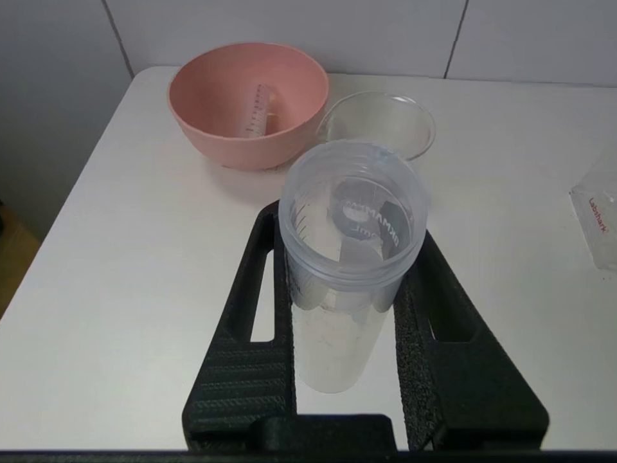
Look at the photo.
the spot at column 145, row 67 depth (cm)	53.4
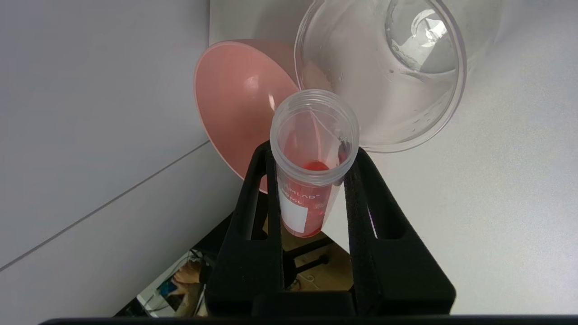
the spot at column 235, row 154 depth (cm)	31.8
